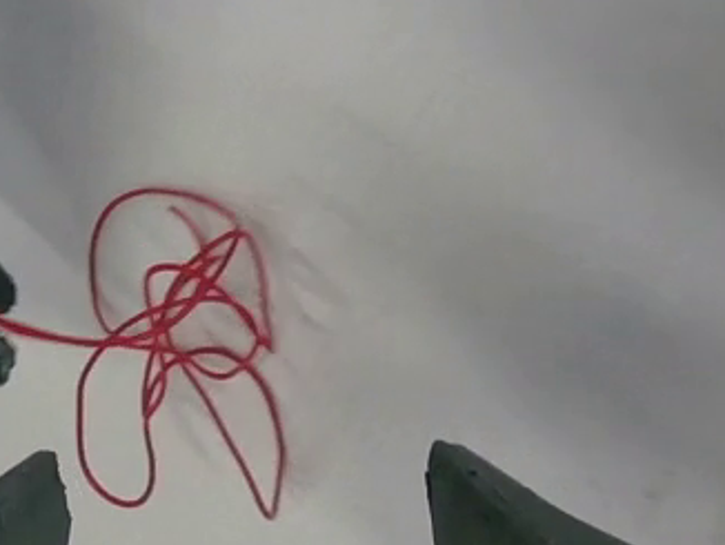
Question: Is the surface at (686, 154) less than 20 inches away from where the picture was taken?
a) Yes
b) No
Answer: a

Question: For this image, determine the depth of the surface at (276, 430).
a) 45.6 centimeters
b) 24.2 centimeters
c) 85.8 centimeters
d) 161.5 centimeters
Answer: b

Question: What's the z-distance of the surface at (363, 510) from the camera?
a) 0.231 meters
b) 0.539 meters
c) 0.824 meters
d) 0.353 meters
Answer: a

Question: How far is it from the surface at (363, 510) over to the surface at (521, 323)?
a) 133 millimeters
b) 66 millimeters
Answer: b

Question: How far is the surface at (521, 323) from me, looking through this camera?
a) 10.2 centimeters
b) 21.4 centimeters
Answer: b

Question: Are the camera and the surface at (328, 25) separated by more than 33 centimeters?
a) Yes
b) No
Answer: b

